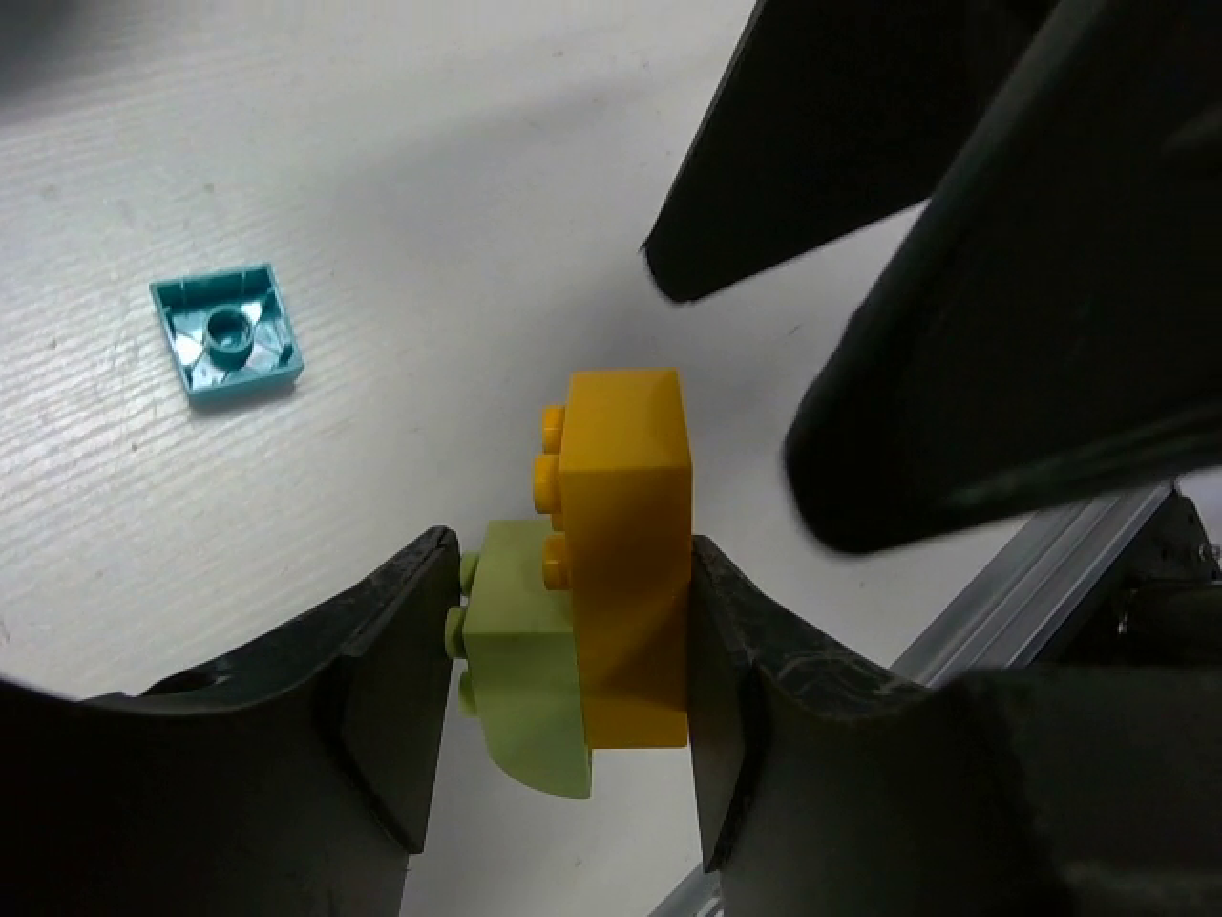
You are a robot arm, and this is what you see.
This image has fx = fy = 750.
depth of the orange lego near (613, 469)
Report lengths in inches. 4.2 in
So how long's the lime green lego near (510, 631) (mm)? 50 mm
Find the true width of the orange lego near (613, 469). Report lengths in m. 0.023 m
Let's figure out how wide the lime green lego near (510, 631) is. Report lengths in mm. 19 mm
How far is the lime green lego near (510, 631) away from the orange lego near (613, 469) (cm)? 3.5 cm
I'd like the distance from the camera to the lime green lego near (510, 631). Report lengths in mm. 123 mm
